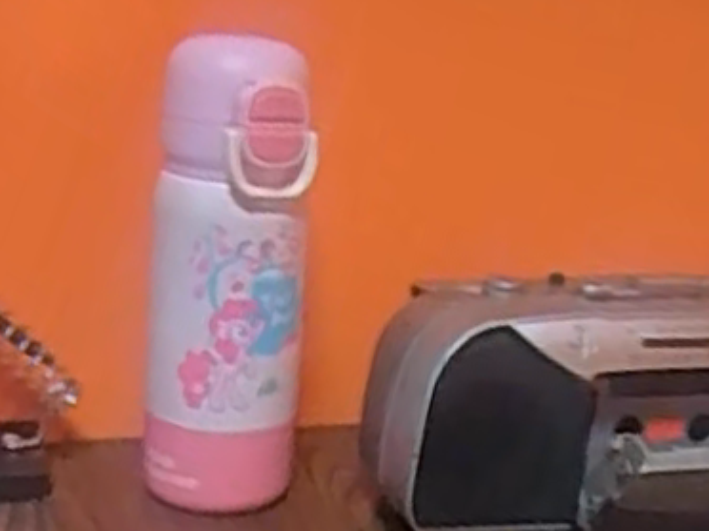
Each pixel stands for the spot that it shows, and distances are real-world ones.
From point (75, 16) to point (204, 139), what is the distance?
0.302 ft

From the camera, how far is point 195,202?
1.929 ft

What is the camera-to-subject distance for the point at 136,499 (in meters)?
0.641

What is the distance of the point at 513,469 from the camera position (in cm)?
56.9

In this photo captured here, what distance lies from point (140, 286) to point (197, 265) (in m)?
0.182

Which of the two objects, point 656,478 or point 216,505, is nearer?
point 656,478

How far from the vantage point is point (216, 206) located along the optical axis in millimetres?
586

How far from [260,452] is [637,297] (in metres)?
0.191

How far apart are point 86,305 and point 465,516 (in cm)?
31.7

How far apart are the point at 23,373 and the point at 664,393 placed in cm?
32.7

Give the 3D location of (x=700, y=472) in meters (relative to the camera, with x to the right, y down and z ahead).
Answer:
(0.149, 0.090, 0.536)

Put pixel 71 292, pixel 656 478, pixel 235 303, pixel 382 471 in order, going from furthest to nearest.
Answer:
pixel 71 292, pixel 382 471, pixel 235 303, pixel 656 478

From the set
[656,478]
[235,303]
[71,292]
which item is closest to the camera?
[656,478]

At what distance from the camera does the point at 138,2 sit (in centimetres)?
57.3

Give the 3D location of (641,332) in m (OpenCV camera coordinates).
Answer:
(0.129, 0.030, 0.562)

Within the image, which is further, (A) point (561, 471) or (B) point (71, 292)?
(B) point (71, 292)

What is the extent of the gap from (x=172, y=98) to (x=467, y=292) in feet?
0.548

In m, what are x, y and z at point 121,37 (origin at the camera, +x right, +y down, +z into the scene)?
(-0.110, -0.108, 0.605)

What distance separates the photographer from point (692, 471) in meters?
0.533

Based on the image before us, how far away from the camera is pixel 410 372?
608 mm

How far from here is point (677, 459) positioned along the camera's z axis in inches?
20.97

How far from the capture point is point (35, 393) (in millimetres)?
669

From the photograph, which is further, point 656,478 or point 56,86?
point 56,86
